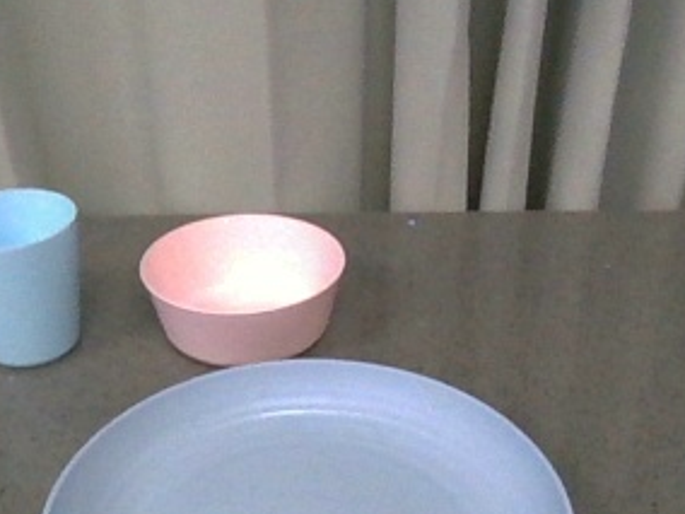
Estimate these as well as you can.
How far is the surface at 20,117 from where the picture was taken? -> 69.1 centimeters
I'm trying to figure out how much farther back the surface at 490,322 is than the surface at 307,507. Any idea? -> 16.4 centimeters
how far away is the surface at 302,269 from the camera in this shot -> 60.5 centimeters
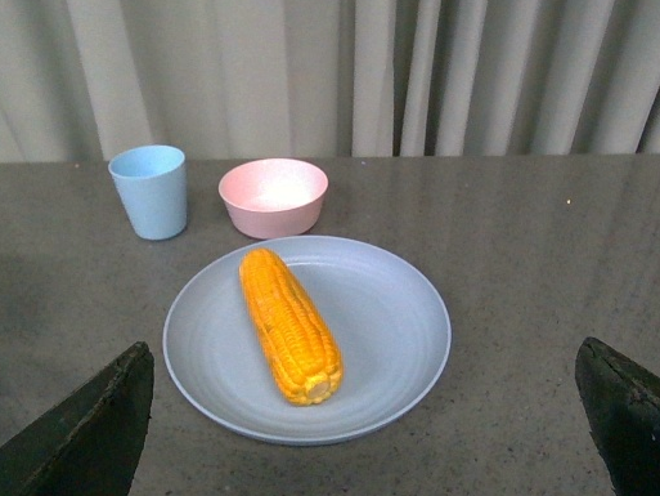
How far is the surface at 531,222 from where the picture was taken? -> 58.4 centimeters
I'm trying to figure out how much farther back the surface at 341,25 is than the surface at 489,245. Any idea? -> 9.5 centimeters
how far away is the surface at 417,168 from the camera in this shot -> 70.0 centimeters
